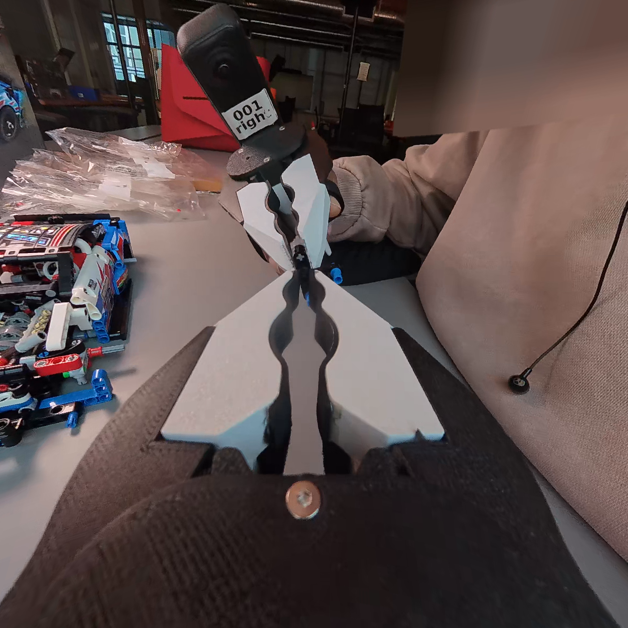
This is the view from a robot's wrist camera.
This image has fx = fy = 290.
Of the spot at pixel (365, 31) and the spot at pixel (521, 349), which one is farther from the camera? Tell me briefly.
It's the spot at pixel (365, 31).
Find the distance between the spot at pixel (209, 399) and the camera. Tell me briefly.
Approximately 7.2cm.
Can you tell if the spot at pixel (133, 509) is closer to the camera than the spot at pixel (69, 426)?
yep
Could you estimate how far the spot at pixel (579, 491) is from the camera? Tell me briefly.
About 17.4cm from the camera.
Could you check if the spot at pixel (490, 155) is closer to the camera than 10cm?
nope
